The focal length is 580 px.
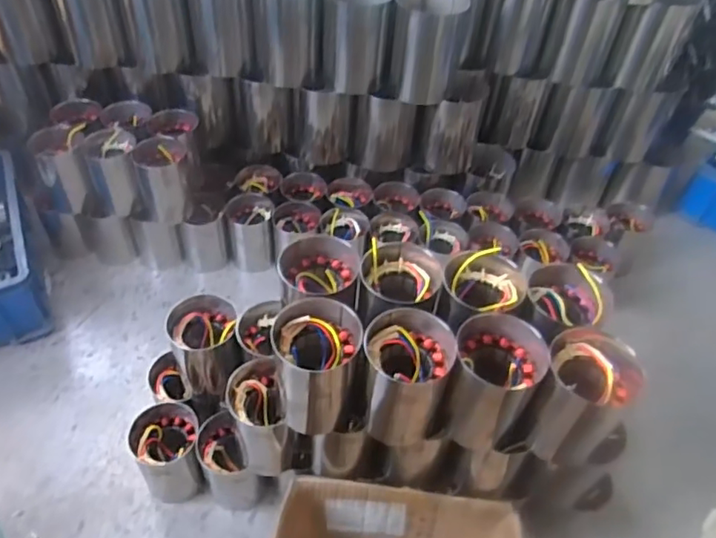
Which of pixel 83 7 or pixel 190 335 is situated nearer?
pixel 190 335

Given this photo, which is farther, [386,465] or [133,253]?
[133,253]

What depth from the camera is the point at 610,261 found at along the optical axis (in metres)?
1.059

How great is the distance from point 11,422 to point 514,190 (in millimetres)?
1044

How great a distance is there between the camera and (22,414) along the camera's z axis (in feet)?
2.905

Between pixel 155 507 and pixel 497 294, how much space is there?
1.845 ft

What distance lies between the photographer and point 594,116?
1.137 m

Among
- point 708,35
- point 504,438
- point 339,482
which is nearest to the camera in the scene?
point 504,438

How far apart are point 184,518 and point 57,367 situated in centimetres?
34.1

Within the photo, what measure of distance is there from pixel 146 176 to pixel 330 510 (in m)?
0.597

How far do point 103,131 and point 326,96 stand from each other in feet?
1.289

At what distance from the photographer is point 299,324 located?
0.610 meters

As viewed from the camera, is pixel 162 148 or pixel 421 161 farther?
pixel 421 161

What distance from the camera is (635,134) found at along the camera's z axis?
114.6cm

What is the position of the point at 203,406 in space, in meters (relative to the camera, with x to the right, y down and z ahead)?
(-0.216, 0.191, 0.804)

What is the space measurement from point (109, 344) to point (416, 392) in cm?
62.5

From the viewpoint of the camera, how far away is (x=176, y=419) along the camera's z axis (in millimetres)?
811

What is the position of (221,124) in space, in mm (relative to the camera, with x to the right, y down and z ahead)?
(-267, -284, 1122)

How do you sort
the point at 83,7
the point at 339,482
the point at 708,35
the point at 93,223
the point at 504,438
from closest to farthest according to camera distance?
the point at 504,438 < the point at 339,482 < the point at 83,7 < the point at 93,223 < the point at 708,35

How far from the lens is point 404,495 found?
2.406 feet

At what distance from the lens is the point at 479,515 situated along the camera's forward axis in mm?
723

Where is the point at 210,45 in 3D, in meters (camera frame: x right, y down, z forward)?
(-0.261, -0.396, 1.010)

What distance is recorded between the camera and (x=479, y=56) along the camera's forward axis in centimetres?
109.0
